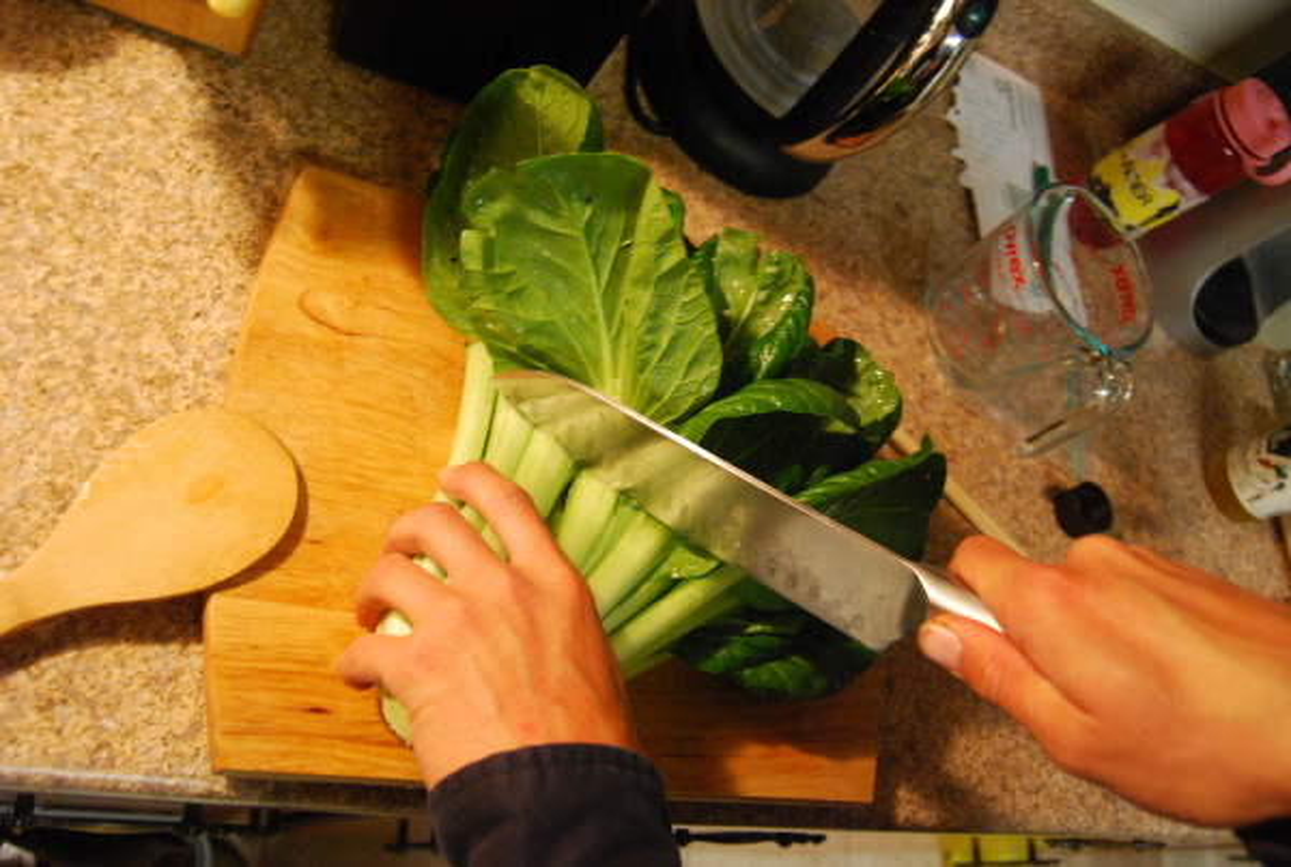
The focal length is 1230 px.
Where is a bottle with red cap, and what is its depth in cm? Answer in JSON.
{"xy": [1197, 155], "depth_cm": 77.0}
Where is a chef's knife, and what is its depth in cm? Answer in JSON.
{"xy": [741, 517], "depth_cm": 47.8}
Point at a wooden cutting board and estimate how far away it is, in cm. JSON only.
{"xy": [379, 467], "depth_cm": 53.1}
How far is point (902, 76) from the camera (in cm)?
54.5
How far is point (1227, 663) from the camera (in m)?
0.393
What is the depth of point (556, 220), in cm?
48.4
